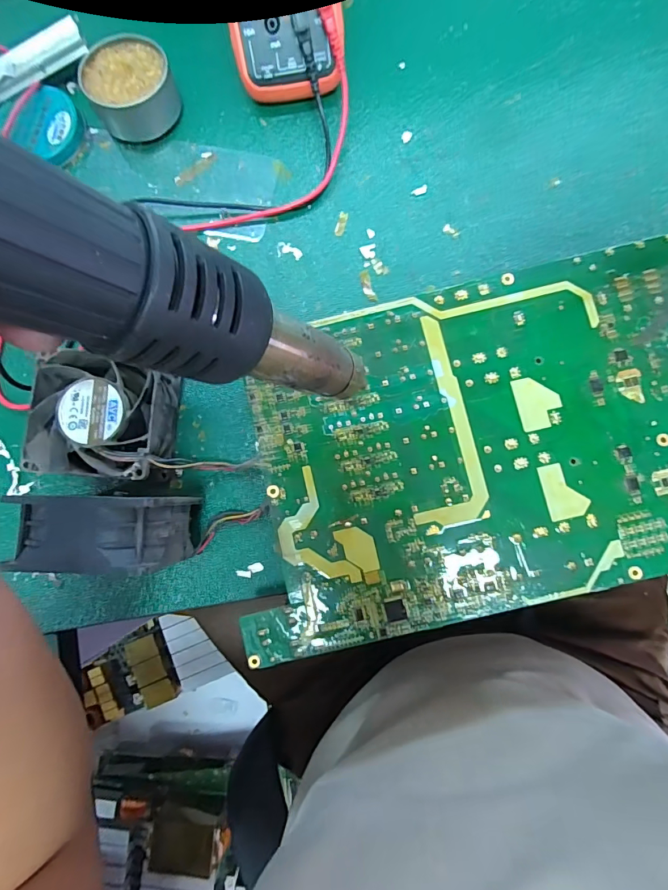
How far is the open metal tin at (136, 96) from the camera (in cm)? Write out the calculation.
Opposite edges: (131, 34), (132, 145)
Physical size ~ 8.3 cm
Apparent size = sqrt((132 - 131)**2 + (145 - 34)**2) = 111 px
Focal length ~ 410 px
Depth = focal length * physical size / apparent size = 410 * 8.3 / 111 = 30.7 cm
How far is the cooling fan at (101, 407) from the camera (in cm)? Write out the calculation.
Opposite edges: (28, 414), (178, 414)
Physical size ~ 10.0 cm
Apparent size = 178 - 28 = 150 px
Depth = focal length * physical size / apparent size = 410 * 10.0 / 150 = 27.3 cm
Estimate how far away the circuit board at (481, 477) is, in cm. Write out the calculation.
Opposite edges: (667, 237), (252, 665)
Physical size ~ 37.9 cm
Apparent size = sqrt((667 - 252)**2 + (665 - 237)**2) = 596 px
Depth = focal length * physical size / apparent size = 410 * 37.9 / 596 = 26.1 cm
